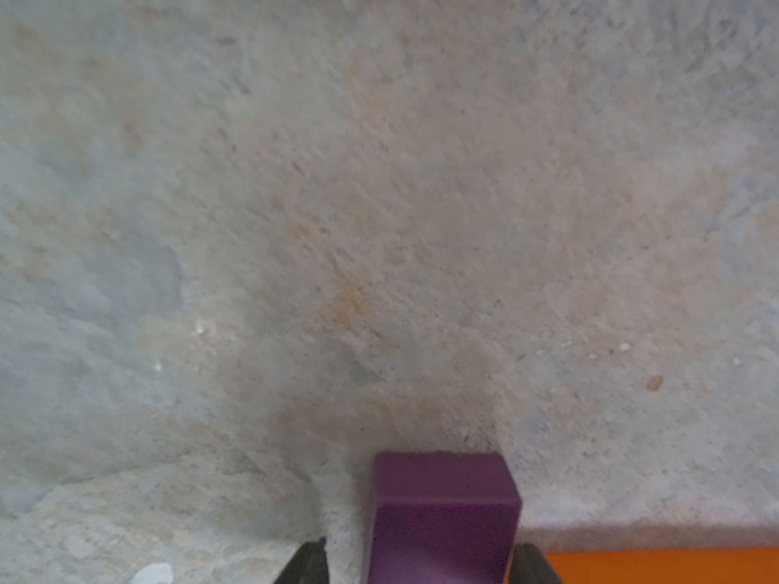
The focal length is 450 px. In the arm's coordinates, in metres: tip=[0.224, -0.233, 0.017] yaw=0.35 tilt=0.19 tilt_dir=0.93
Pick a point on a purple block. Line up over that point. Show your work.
Purple block: at (434, 578)
Going straight down, the gripper lands at: (421, 559)
Offset right in the picture ~ 0.001 m
Offset up in the picture ~ 0.006 m, after correcting for the viewing angle (in raw pixels, the point is below the landing spot)
Picture right, in the arm's axes = (cos(yaw), sin(yaw)) = (cos(0.35), sin(0.35)) = (0.939, 0.343)
Picture up, in the arm's axes = (-sin(yaw), cos(yaw)) = (-0.343, 0.939)
Move = offset right * picture right + offset up * picture up = 0.001 * (0.939, 0.343) + 0.006 * (-0.343, 0.939) = (-0.001, 0.006) m
New position = tip + move = (0.224, -0.233) + (-0.001, 0.006) = (0.223, -0.227) m
Distance to move = sqrt((-0.001)**2 + 0.006**2) = 0.006 m
Lined up to begin with (within 0.02 m)? 0.006 < 0.02, so yes
